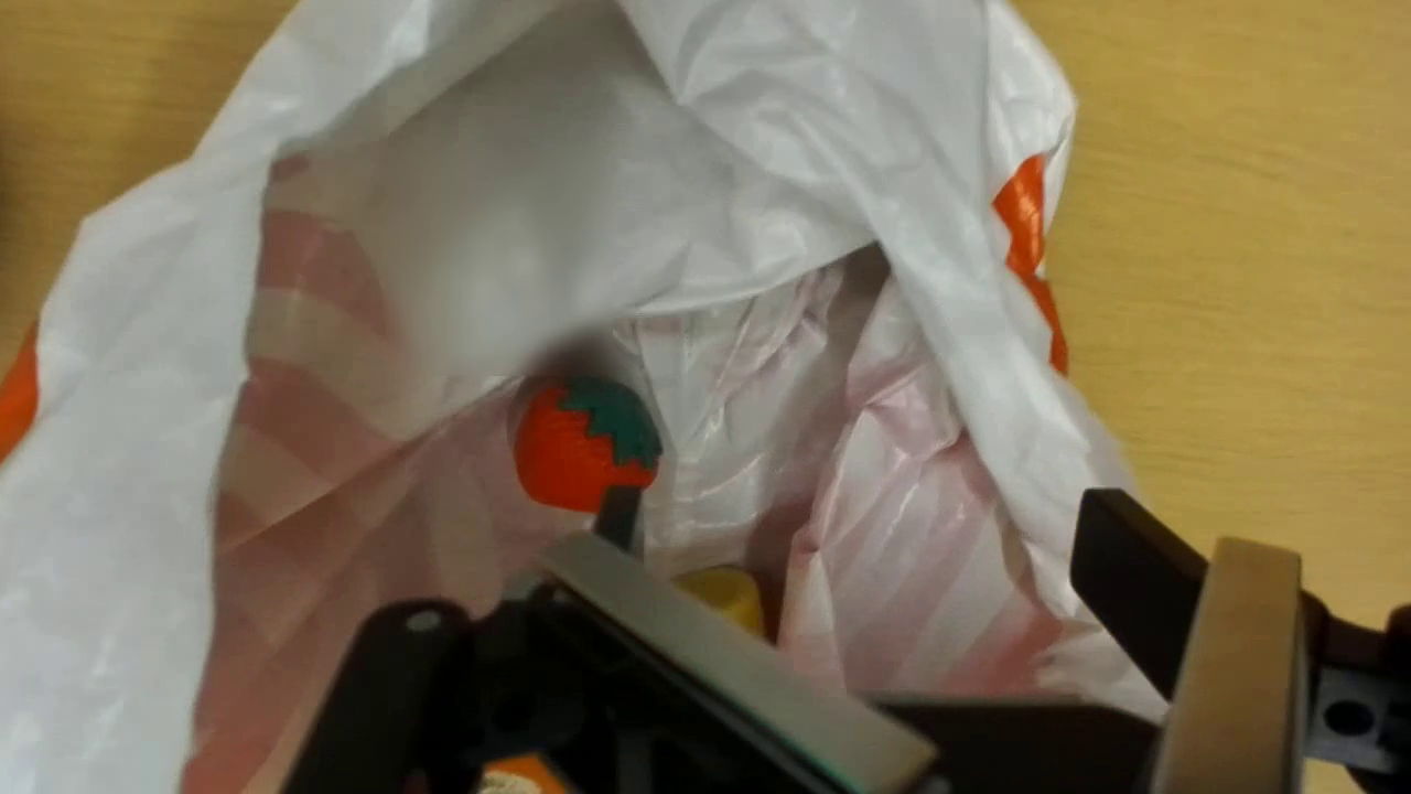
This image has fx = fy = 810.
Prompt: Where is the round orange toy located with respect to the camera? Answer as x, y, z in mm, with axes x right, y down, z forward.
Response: [-38, 13, 246]

